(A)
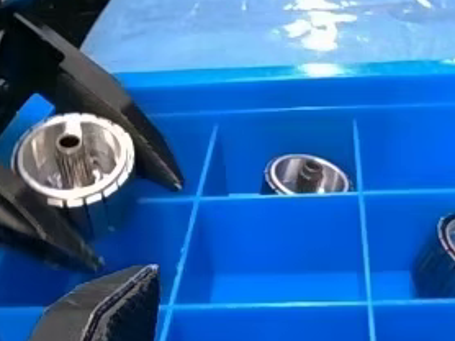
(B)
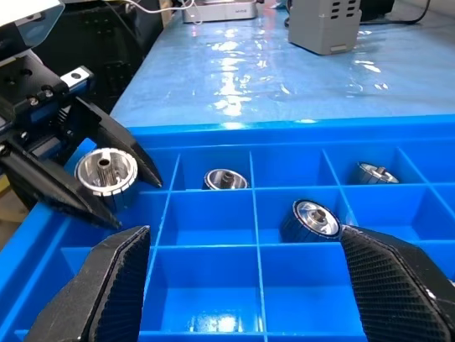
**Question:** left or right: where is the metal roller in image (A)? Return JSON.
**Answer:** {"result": "left"}

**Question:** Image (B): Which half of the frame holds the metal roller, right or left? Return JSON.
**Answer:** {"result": "left"}

